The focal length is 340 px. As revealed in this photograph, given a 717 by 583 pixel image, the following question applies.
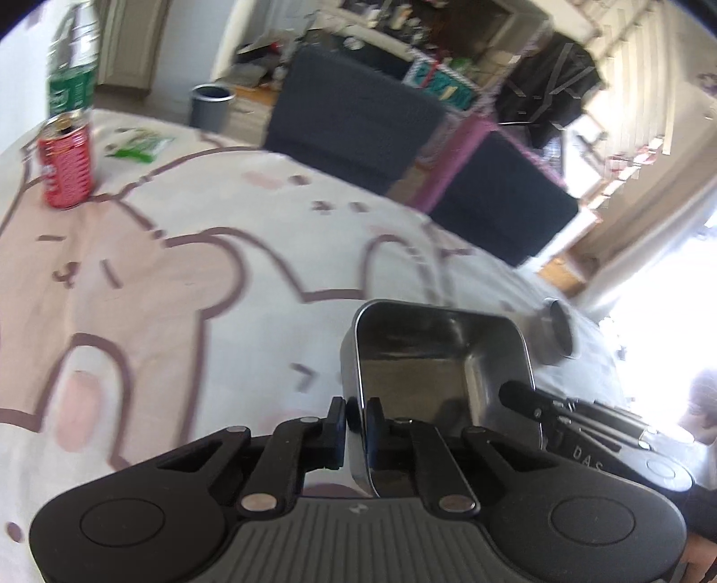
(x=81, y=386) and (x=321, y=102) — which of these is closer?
(x=81, y=386)

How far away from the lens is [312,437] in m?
0.101

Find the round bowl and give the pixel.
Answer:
(557, 332)

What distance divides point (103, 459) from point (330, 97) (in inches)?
31.62

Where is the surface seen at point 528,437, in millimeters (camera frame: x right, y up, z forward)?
(106, -68, 180)

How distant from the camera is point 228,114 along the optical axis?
1.544m

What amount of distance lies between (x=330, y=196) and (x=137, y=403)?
0.348 m

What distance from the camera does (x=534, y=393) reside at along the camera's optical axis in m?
0.178

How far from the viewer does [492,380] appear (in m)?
0.214

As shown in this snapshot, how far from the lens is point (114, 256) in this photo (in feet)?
0.824

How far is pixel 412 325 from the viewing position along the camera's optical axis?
201 mm

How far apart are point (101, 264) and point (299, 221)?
0.228m

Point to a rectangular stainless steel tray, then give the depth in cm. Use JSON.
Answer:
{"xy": [443, 354], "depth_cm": 22.3}

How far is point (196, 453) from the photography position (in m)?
0.078

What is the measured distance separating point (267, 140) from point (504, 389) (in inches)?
31.98

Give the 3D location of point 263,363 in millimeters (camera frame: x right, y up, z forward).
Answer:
(-78, -30, 274)

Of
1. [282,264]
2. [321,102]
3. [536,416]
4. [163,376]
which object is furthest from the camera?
[321,102]

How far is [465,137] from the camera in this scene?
1.507 meters

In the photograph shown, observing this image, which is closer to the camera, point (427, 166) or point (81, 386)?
point (81, 386)
